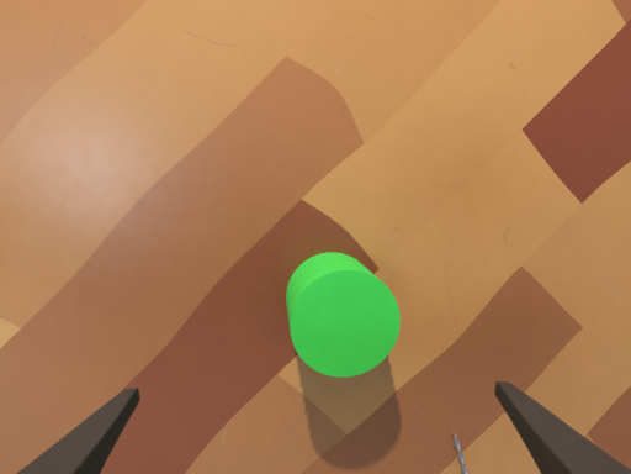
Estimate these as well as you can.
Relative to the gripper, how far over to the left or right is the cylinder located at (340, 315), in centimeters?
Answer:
I'd say 1.0cm right.
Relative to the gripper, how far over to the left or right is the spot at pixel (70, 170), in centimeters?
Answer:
I'd say 11.2cm left.
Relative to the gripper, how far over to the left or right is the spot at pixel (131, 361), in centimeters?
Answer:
I'd say 9.2cm left.
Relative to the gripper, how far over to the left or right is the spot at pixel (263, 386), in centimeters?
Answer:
I'd say 2.8cm left.
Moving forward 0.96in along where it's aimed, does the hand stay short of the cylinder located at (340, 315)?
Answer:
yes
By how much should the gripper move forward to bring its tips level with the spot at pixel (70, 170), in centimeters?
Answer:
Roughly 8.5cm ahead of the tips.
